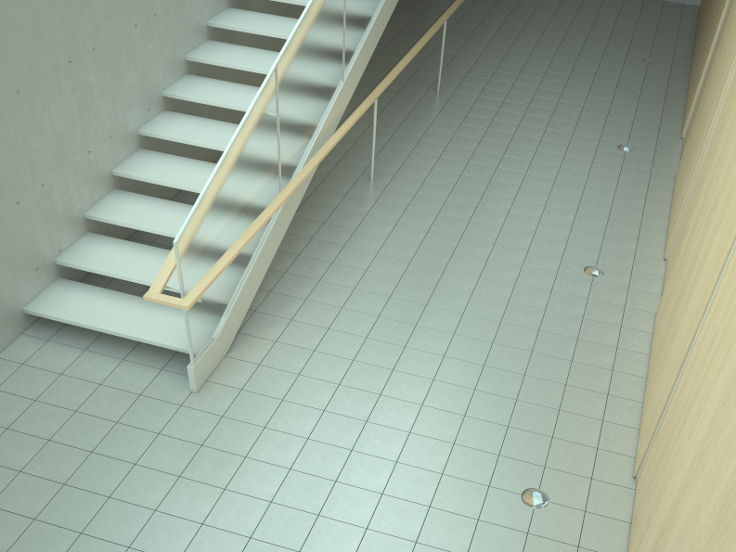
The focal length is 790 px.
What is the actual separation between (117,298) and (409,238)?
9.17 ft

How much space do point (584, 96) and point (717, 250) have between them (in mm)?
7000

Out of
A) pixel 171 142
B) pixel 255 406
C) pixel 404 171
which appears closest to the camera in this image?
pixel 255 406

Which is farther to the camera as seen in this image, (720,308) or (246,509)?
(246,509)

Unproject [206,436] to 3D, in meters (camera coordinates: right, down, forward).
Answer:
(-1.12, 1.07, 5.37)

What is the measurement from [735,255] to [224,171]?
10.7ft

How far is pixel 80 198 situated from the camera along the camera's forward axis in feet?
22.5

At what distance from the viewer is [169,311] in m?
6.33

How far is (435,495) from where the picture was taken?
498 centimetres

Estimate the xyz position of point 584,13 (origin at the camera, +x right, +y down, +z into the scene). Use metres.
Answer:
(3.47, -4.01, 14.36)

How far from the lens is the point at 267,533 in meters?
4.63

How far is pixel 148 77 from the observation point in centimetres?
764

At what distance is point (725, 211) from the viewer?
4821 mm

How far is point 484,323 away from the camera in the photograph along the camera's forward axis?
265 inches

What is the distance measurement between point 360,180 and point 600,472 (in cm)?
456

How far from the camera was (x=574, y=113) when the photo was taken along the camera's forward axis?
10745mm

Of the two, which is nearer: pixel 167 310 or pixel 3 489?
pixel 3 489

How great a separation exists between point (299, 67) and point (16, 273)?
8.68 feet

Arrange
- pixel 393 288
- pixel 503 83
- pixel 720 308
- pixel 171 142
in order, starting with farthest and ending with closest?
pixel 503 83 > pixel 171 142 > pixel 393 288 > pixel 720 308

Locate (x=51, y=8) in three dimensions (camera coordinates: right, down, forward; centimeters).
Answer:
(-220, -177, 632)

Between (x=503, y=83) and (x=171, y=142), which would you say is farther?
(x=503, y=83)

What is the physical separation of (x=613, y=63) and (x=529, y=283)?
6.23 m

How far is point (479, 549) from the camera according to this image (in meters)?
4.59
